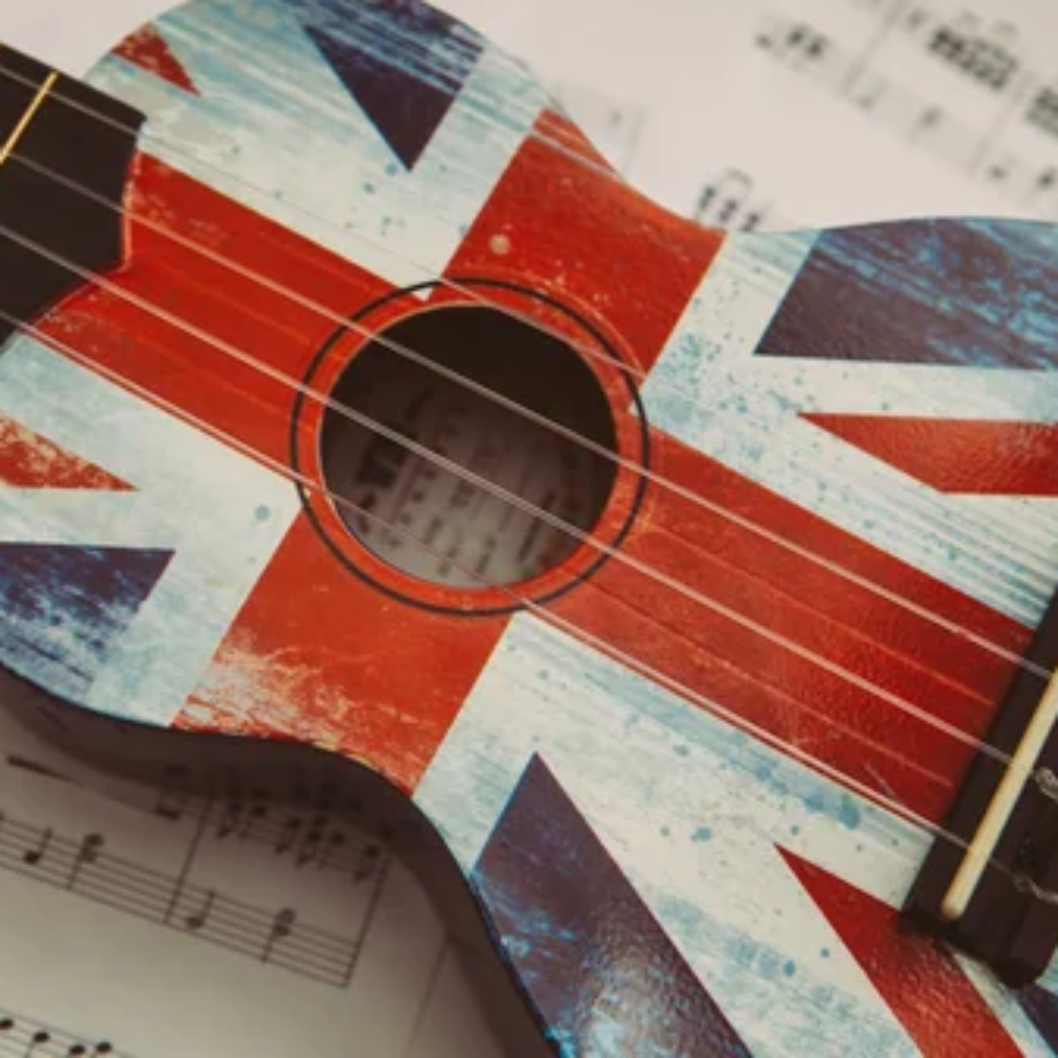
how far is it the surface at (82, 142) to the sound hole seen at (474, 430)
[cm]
Roughly 7.8 cm
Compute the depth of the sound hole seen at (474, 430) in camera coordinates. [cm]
Roughly 40.1 cm
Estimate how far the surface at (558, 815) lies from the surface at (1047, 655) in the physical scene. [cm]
Roughly 7.2 cm
